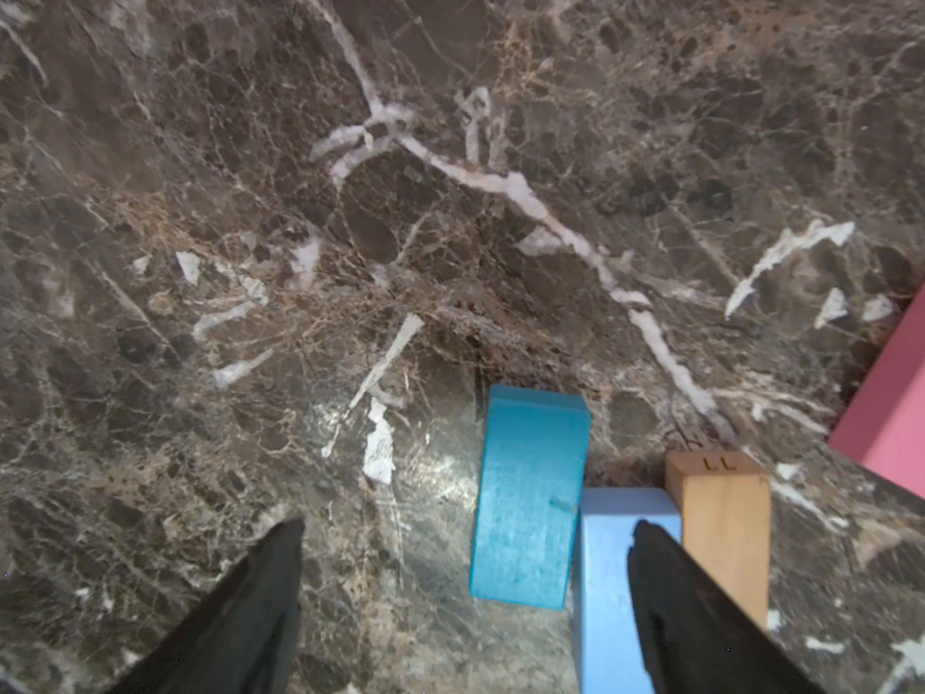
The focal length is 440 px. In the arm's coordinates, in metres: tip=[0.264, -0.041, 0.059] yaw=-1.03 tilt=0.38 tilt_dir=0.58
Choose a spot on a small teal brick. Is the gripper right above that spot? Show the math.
Small teal brick: pixel (538, 423)
Spot straight below the gripper: (468, 446)
Gap right in the image ≈ 0.021 m
Gap up in the image ≈ 0.013 m
Image right, in the arm's axes = (cos(yaw), sin(yaw)) = (cos(-1.03), sin(-1.03)) = (0.515, -0.857)
Image up, in the arm's axes = (-sin(yaw), cos(yaw)) = (0.857, 0.515)
Move = gap right × image right + gap up × image up = 0.021 × (0.515, -0.857) + 0.013 × (0.857, 0.515) = (0.022, -0.011) m
Target = tip + move = (0.264, -0.041) + (0.022, -0.011) = (0.286, -0.052) m
Length of the move = √(0.022² + (-0.011)²) = 0.025 m
Lined up (within 0.02 m)? 0.025 ≥ 0.02, so no
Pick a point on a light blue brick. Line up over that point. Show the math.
Light blue brick: pixel (608, 665)
Spot straight below the gripper: (468, 446)
Gap right in the image ≈ 0.044 m
Gap up in the image ≈ -0.059 m
Image right, in the arm's axes = (cos(yaw), sin(yaw)) = (cos(-1.03), sin(-1.03)) = (0.515, -0.857)
Image up, in the arm's axes = (-sin(yaw), cos(yaw)) = (0.857, 0.515)
Move = gap right × image right + gap up × image up = 0.044 × (0.515, -0.857) + (-0.059) × (0.857, 0.515) = (-0.028, -0.068) m
Target = tip + move = (0.264, -0.041) + (-0.028, -0.068) = (0.236, -0.109) m
Length of the move = √((-0.028)² + (-0.068)²) = 0.074 m
Lined up before the move (within 0.02 m)? 0.074 ≥ 0.02, so no
